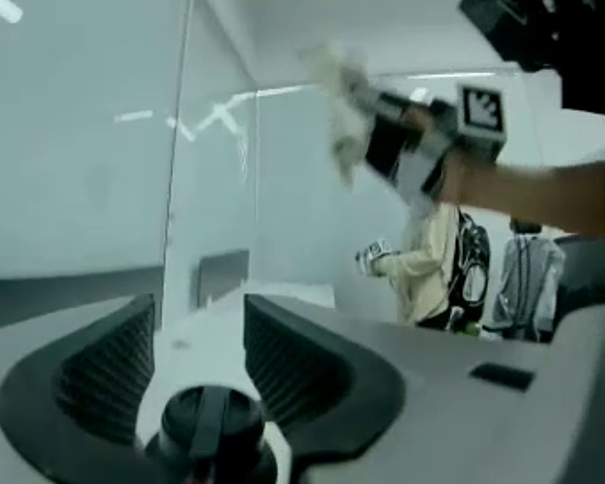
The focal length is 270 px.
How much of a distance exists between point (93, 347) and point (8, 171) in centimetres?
54.7

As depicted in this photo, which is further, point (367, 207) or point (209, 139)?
point (367, 207)

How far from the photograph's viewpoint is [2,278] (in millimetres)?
299

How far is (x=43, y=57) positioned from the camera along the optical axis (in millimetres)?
292

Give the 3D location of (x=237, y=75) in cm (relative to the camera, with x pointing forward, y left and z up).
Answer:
(152.3, 36.8, 109.0)

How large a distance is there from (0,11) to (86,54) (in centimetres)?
25.2

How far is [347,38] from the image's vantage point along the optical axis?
174.3 centimetres

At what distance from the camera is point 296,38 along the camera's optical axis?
1.698m

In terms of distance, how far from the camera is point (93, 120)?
48.4cm

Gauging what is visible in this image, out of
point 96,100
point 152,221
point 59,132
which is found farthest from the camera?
point 152,221

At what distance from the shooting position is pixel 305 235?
2115 mm

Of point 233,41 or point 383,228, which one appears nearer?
point 233,41

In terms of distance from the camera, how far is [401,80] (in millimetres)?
2026

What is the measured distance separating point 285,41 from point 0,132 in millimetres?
2019

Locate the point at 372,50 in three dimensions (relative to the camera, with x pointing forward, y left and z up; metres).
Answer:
(1.818, -0.644, 1.387)

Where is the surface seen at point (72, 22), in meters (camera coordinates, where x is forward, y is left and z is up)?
(0.327, 0.510, 0.508)

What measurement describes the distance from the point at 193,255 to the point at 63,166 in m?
0.744

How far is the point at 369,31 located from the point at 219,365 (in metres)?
2.239

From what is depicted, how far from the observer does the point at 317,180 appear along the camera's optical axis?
2136 mm

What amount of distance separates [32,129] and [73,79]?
0.178 m

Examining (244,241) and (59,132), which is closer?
(59,132)

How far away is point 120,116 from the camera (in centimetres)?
57.8

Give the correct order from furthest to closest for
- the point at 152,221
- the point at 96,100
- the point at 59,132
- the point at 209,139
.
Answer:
the point at 209,139
the point at 152,221
the point at 96,100
the point at 59,132
